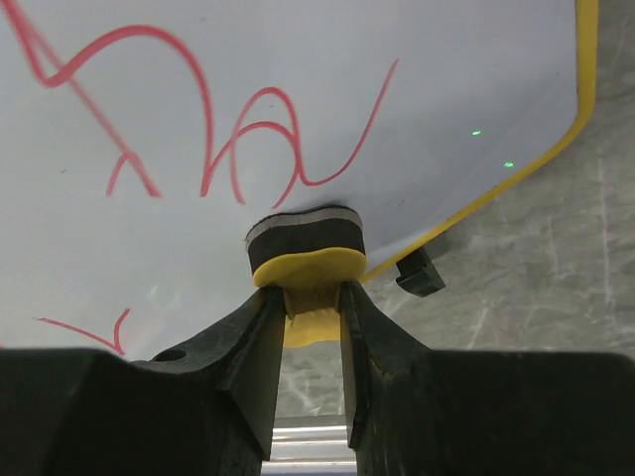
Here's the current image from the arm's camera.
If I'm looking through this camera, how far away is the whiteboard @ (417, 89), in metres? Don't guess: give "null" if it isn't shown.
0.102 m
